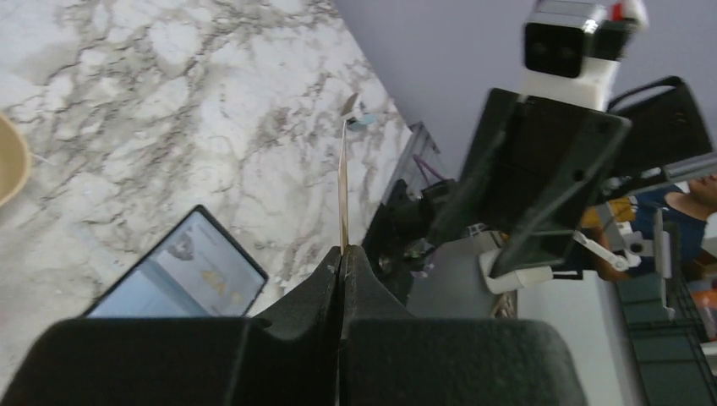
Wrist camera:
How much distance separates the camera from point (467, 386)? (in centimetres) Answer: It's 3.0 cm away.
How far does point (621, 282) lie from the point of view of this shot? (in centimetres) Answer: Approximately 236.5 cm.
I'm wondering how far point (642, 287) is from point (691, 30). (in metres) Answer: The distance is about 2.260 m.
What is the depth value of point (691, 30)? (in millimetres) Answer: The camera is 568 mm from point (691, 30).
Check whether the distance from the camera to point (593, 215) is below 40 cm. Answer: No.
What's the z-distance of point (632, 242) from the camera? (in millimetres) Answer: Roughly 824 mm from the viewpoint.
